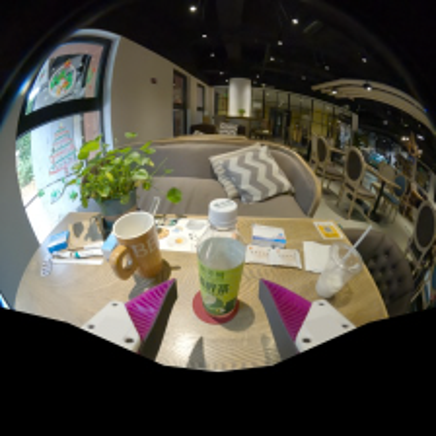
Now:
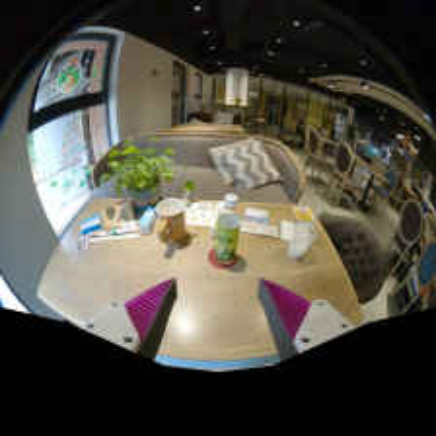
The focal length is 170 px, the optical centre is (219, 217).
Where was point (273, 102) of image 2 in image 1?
[277, 114]
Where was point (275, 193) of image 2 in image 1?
[286, 206]
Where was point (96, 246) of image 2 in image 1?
[58, 269]
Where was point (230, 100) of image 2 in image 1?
[234, 111]
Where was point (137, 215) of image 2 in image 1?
[107, 234]
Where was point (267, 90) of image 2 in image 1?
[271, 101]
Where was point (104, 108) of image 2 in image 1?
[98, 114]
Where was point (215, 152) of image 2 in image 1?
[216, 161]
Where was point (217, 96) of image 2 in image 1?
[220, 108]
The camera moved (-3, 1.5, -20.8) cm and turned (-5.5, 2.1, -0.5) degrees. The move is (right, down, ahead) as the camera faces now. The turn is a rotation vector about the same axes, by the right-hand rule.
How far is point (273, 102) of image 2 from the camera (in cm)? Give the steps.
Same point in image 1: (277, 114)
Lens distortion: too large to triangulate
Estimated depth ≈ 488.3 cm
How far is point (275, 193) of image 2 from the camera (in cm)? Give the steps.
Same point in image 1: (286, 206)
Lens distortion: small
With the camera's turn undone = (286, 206) rotated by (5.5, -2.1, 0.5) degrees = (280, 190)
Shift in x = 280 − 275 = 5 px, too small to triangulate
Estimated depth ≈ 126.8 cm
